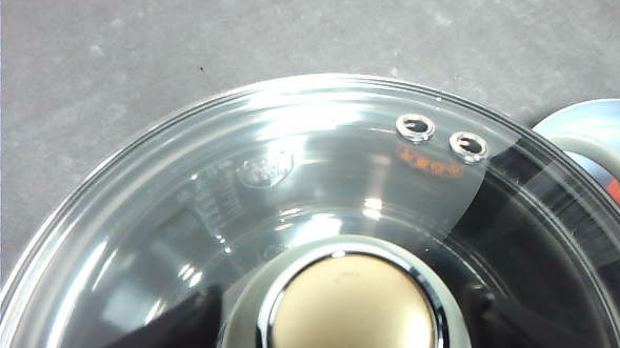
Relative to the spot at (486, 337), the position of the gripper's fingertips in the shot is higher.
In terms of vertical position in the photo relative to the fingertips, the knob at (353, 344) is further down.
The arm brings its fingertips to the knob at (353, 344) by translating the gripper 0.2 cm to the right, 0.1 cm down and 1.8 cm back.
